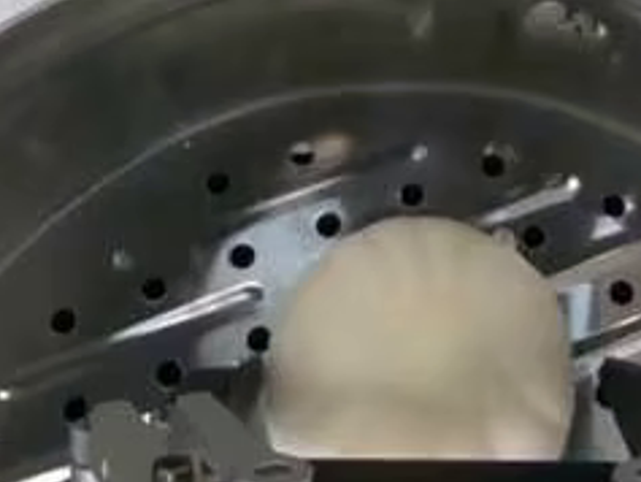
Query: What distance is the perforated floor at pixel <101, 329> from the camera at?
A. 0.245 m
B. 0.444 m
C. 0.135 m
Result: A.
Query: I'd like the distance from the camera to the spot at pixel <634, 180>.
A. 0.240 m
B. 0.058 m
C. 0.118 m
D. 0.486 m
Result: A.
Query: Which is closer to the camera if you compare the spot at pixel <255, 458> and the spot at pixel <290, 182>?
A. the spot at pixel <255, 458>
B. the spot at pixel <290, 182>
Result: A.
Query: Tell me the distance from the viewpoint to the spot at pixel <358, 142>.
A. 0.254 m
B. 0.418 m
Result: A.
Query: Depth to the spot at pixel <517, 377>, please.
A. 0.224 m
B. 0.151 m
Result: A.
